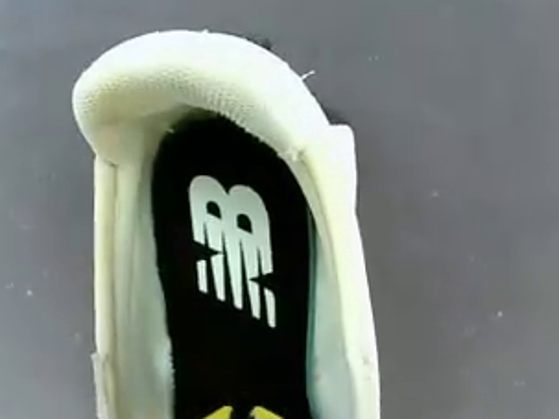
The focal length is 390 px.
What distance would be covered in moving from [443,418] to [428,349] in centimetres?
4.4

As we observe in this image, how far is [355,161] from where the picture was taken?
182 mm

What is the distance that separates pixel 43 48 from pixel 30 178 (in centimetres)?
8.0

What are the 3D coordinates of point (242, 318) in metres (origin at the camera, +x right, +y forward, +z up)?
(-0.014, 0.145, -0.042)

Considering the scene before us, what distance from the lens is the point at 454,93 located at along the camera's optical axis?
180 mm

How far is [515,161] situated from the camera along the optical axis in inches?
7.01

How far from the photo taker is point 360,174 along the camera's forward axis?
7.15 inches

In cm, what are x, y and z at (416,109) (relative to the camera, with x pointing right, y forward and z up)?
(6.7, 18.1, 5.0)

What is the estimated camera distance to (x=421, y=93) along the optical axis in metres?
0.181

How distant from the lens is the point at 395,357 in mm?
180

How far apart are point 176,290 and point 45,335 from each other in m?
0.112

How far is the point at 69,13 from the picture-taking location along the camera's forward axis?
18.9cm

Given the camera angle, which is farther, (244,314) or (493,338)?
(493,338)

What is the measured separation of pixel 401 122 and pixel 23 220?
0.211 m

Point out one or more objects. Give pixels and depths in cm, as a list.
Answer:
- black insole [233,272]: 14.4 cm

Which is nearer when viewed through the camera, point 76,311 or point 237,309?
point 237,309

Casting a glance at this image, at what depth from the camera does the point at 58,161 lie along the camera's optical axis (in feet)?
0.619

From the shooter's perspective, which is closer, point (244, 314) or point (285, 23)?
point (244, 314)
